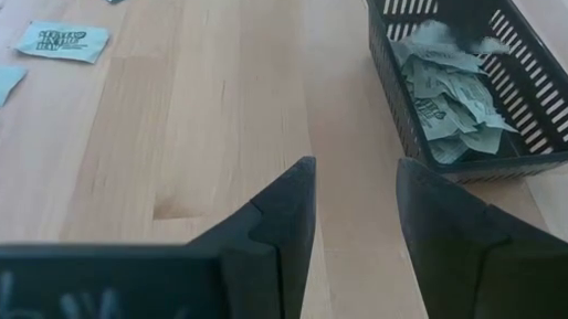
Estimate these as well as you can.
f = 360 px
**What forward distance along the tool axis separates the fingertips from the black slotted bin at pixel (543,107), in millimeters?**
127 millimeters

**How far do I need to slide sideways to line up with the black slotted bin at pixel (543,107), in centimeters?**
13.4 centimeters to the right

